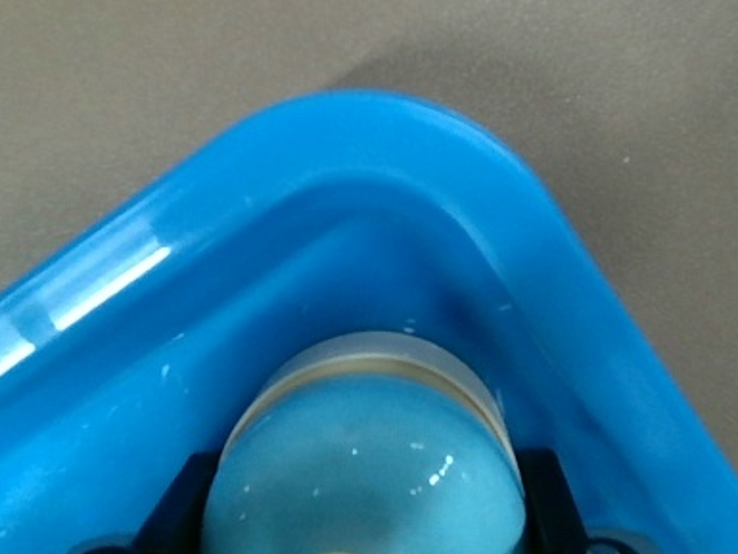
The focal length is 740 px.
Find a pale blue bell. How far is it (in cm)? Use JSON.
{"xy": [361, 507], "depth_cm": 11.8}
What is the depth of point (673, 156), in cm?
14.6
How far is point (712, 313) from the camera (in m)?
0.151
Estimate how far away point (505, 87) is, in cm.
14.6
